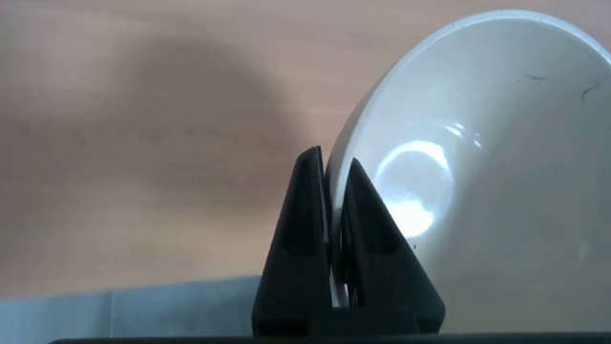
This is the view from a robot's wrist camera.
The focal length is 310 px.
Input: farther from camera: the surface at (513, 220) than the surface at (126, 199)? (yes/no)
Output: No.
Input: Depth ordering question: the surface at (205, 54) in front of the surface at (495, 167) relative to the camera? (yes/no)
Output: No.
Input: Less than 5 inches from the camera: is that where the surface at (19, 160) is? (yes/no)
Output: No.
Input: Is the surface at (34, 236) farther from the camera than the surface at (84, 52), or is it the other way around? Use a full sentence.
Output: From the camera's viewpoint, the farther of the surface at (34, 236) and the surface at (84, 52) is the surface at (84, 52).
